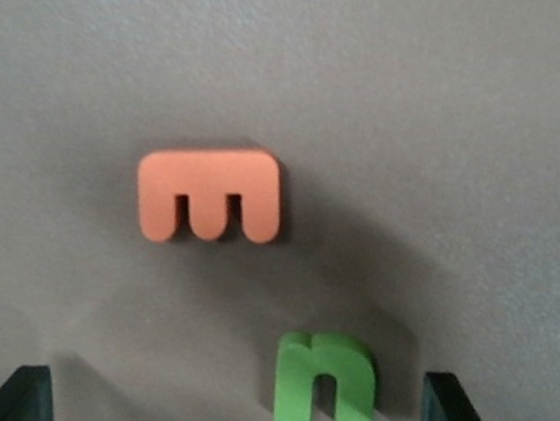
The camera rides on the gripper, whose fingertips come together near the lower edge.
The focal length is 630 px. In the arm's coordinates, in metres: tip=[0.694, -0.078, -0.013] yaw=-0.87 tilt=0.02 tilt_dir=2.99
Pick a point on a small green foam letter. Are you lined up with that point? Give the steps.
Small green foam letter: pixel (294, 390)
Spot straight below the gripper: (238, 401)
Offset right in the image ≈ 0.015 m
Offset up in the image ≈ 0.010 m
Image right, in the arm's axes = (cos(yaw), sin(yaw)) = (cos(-0.87), sin(-0.87)) = (0.645, -0.764)
Image up, in the arm's axes = (-sin(yaw), cos(yaw)) = (0.764, 0.645)
Move = offset right × image right + offset up × image up = 0.015 × (0.645, -0.764) + 0.010 × (0.764, 0.645) = (0.017, -0.005) m
Goal = tip + move = (0.694, -0.078) + (0.017, -0.005) = (0.711, -0.083) m
Length of the move = √(0.017² + (-0.005)²) = 0.018 m
Lined up (within 0.02 m)? 0.018 < 0.02, so yes
